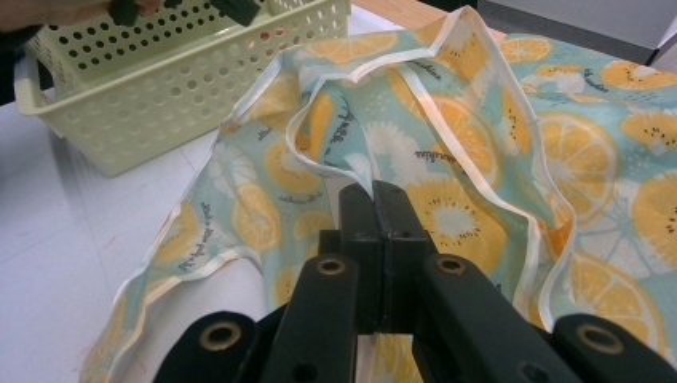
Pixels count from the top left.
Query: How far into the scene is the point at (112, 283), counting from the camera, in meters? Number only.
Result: 0.247
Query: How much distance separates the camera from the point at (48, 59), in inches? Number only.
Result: 14.2
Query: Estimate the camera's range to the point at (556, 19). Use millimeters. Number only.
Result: 1513
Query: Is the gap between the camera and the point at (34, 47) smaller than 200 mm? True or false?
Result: false
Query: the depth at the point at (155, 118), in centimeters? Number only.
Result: 30.1
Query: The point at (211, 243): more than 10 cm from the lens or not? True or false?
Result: true
